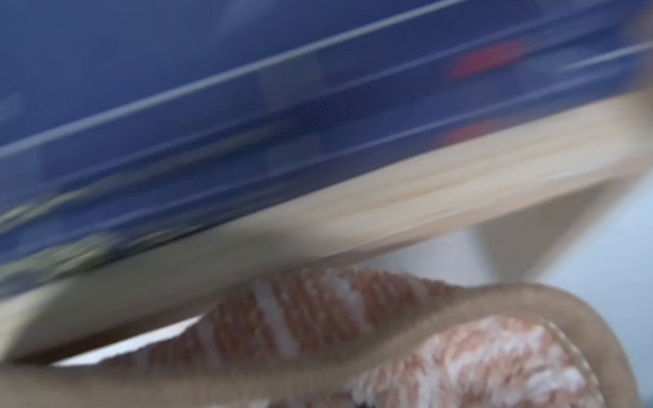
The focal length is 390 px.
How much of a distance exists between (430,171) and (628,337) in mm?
163

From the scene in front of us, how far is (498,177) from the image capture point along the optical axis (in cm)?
9.2

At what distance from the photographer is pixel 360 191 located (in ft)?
0.297

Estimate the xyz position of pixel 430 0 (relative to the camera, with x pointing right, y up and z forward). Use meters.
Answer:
(0.020, 0.036, 0.076)

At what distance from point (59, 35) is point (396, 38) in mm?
62

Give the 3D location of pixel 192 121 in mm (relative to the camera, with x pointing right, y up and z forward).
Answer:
(-26, 14, 74)

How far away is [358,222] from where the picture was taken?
9.1 cm

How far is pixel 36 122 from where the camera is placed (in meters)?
0.068

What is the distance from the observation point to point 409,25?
0.251 ft

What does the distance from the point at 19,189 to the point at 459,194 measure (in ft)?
0.296

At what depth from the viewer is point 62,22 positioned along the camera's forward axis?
0.071m

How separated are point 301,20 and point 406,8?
0.020 m

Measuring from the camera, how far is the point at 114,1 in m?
0.072

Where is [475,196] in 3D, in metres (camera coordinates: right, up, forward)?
(0.035, 0.001, 0.092)

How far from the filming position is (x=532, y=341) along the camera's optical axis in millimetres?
87

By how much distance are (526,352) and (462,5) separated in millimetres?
70

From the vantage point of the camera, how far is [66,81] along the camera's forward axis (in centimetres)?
6.9
